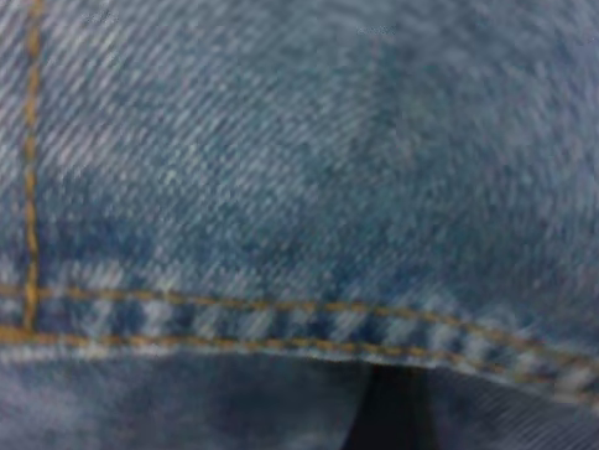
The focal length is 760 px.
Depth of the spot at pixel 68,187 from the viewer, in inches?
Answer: 3.8 inches.
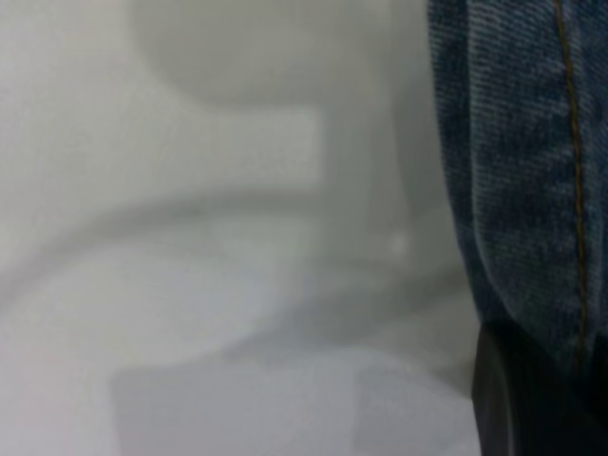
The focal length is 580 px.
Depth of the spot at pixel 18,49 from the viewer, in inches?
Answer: 4.0 inches.
